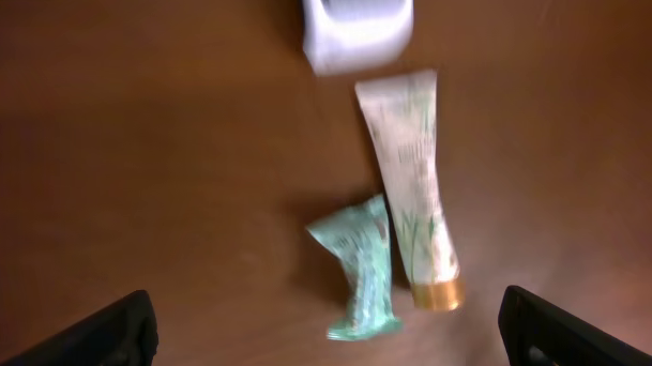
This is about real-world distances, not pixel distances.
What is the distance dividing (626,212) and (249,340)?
420 mm

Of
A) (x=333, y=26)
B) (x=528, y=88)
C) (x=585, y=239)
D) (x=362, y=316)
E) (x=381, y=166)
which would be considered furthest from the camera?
(x=585, y=239)

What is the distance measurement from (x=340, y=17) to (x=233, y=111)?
0.112 meters

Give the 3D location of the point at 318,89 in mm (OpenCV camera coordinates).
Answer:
(-6, -80, 299)

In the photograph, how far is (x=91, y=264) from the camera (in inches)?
10.89

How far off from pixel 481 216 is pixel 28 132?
1.283ft

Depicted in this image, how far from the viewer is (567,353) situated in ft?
0.224

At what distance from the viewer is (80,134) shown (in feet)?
0.877

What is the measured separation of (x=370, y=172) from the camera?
31.5 centimetres

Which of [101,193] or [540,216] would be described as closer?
[101,193]

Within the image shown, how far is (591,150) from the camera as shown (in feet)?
1.178

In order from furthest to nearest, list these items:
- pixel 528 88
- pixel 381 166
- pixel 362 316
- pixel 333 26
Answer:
pixel 528 88 → pixel 381 166 → pixel 362 316 → pixel 333 26

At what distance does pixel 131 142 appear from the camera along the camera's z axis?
0.902ft

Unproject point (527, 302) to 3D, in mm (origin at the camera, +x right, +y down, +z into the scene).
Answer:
(49, 29, 83)

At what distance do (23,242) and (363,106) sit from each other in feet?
0.951

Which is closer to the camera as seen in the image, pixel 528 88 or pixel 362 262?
pixel 362 262

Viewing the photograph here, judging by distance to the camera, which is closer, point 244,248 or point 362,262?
point 362,262

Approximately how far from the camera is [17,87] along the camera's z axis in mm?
257

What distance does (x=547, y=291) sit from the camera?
14.31 inches

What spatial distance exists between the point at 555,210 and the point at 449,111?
0.523 feet

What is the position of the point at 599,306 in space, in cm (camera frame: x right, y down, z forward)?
(30.5, 13.8, 37.9)

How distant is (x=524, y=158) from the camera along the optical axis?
0.344 m

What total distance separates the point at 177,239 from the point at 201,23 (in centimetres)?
17.6
